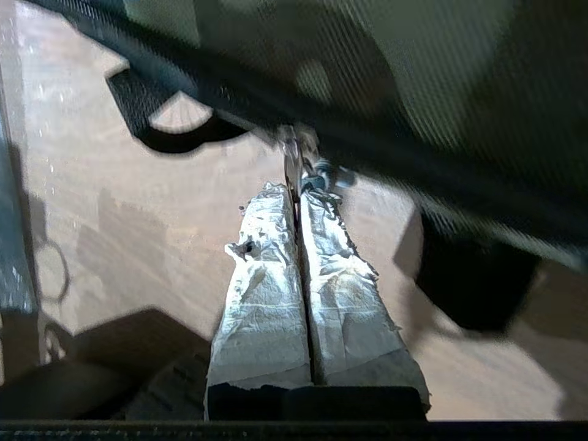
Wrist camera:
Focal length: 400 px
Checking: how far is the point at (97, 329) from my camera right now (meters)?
0.468
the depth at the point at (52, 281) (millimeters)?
489
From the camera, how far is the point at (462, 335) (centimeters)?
26.5
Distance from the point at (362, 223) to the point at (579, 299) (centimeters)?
12.7
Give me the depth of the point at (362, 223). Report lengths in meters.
0.276
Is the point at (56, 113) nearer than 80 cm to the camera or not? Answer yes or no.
Yes.
